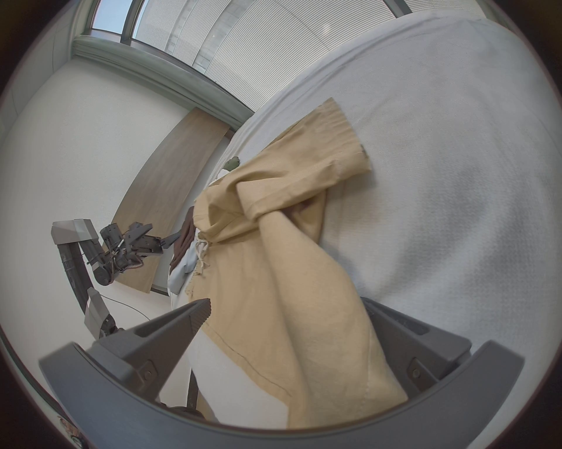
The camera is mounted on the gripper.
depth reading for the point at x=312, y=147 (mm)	190
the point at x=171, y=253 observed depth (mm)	870
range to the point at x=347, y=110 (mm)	177
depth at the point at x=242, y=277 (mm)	206
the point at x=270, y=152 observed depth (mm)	248
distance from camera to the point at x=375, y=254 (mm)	92
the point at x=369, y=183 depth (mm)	116
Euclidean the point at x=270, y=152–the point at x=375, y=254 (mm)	229
